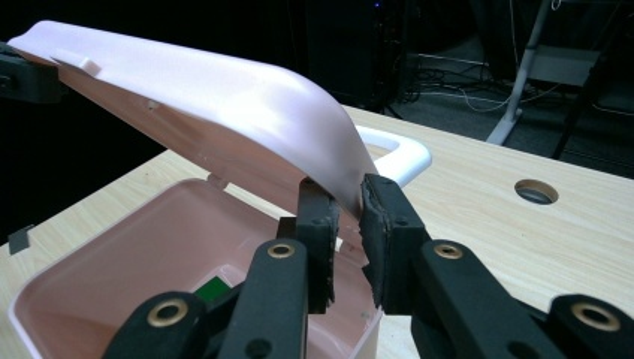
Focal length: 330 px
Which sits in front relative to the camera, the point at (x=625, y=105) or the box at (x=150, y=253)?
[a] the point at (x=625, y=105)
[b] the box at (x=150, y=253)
b
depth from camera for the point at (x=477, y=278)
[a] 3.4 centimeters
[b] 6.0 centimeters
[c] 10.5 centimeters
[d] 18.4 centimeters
b
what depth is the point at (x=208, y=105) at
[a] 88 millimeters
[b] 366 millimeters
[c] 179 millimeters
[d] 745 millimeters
a
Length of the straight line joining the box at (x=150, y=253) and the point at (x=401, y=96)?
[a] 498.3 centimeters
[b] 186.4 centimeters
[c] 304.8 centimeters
b
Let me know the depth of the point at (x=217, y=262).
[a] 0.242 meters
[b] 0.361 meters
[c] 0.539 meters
b
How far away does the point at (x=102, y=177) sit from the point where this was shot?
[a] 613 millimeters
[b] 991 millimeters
b
